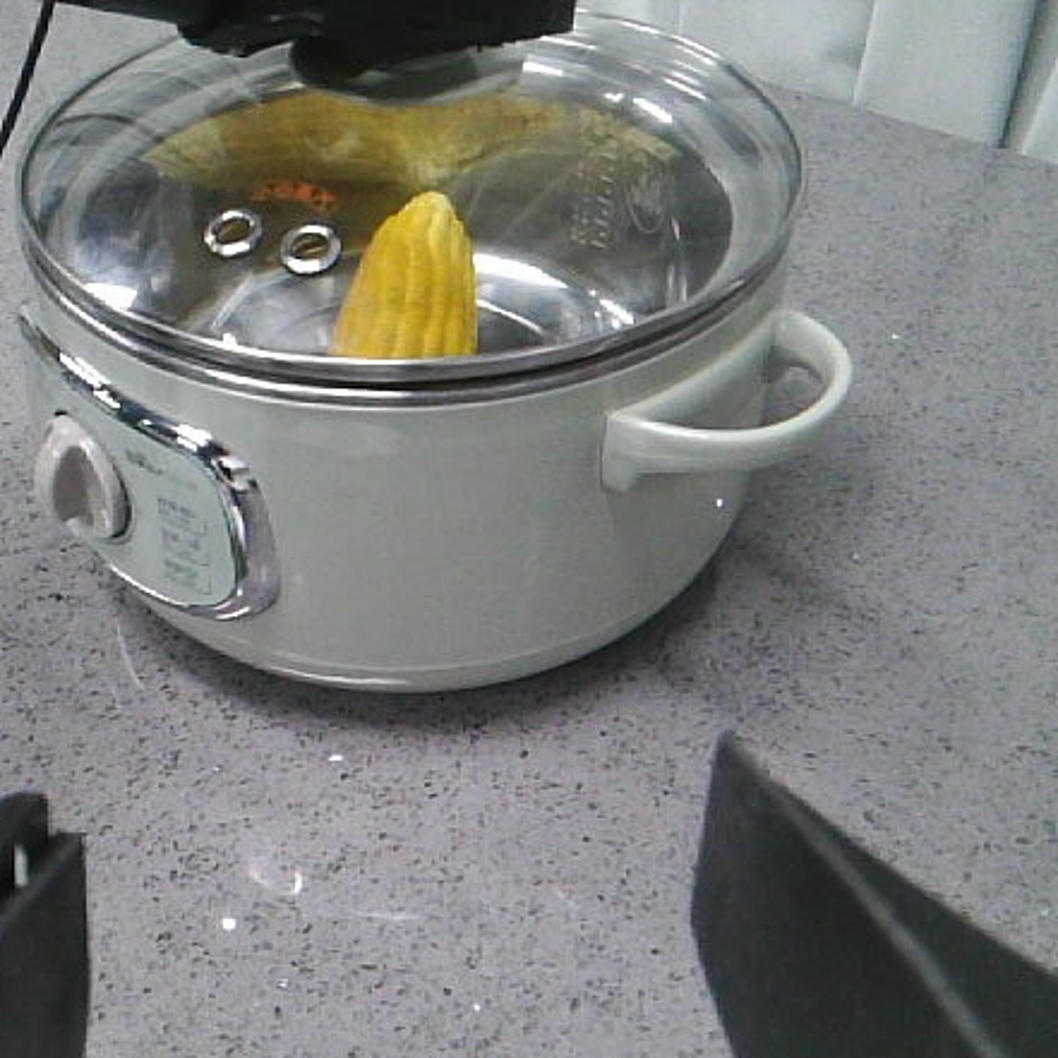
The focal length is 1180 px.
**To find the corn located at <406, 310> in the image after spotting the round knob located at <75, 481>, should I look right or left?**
Right

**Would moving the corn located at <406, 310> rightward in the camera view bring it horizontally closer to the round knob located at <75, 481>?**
No

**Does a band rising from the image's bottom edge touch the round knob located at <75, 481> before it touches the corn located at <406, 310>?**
Yes

